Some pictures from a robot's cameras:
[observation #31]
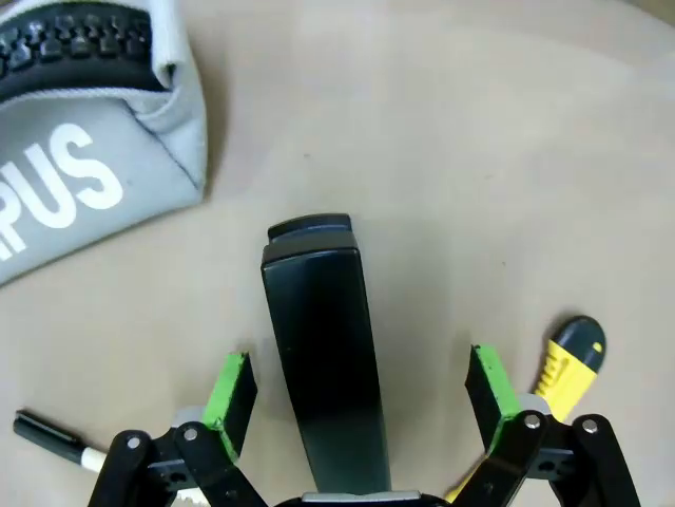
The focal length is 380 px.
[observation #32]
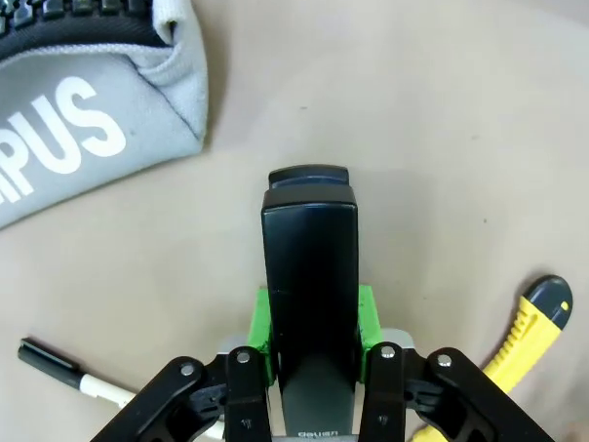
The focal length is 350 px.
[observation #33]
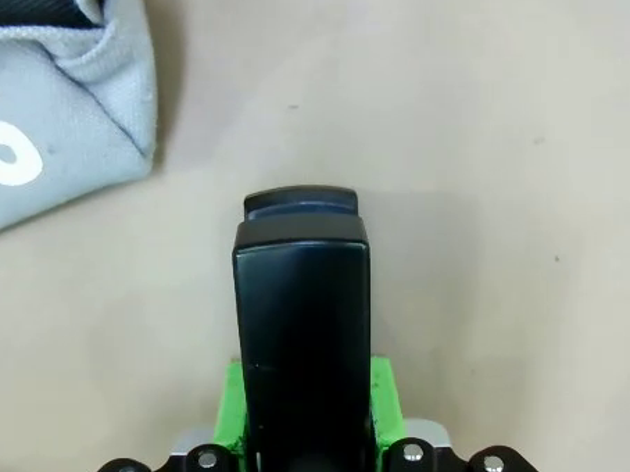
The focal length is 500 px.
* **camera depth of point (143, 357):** 6.0 in
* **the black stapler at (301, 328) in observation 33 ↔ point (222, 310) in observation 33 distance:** 1.9 in
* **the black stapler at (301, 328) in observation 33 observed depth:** 4.3 in
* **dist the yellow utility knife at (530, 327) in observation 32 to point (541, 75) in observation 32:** 4.9 in
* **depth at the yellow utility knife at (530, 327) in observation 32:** 5.6 in
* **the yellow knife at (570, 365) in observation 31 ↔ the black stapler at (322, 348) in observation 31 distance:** 4.7 in
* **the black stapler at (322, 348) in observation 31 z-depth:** 4.4 in
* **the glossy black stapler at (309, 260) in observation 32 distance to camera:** 4.3 in
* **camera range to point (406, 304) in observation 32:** 6.1 in
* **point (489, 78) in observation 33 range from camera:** 5.7 in
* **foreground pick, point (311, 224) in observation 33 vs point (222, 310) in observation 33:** Point (311, 224) in observation 33
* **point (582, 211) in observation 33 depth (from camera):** 5.9 in
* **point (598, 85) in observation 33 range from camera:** 5.7 in
